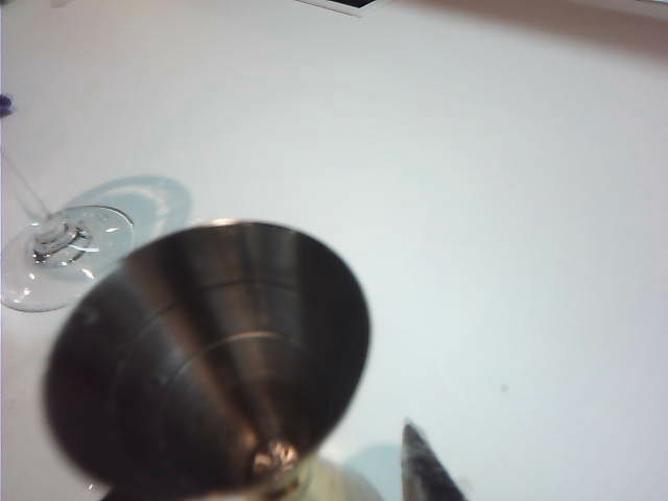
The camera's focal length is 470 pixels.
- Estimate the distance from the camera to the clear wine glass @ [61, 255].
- 0.240 meters
